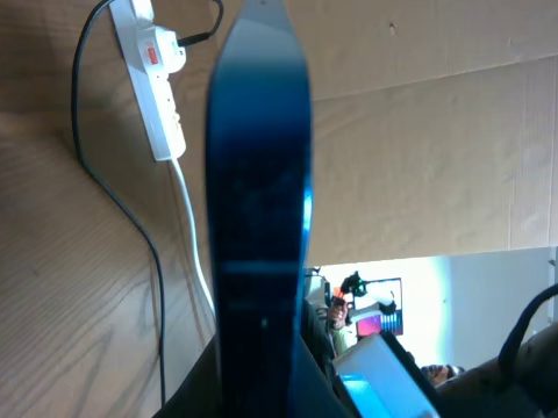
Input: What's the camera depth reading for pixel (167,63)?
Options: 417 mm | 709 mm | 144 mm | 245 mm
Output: 417 mm
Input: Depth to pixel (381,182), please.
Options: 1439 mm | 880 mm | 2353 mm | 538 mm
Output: 880 mm
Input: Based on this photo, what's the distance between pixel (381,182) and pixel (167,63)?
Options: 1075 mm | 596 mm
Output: 596 mm
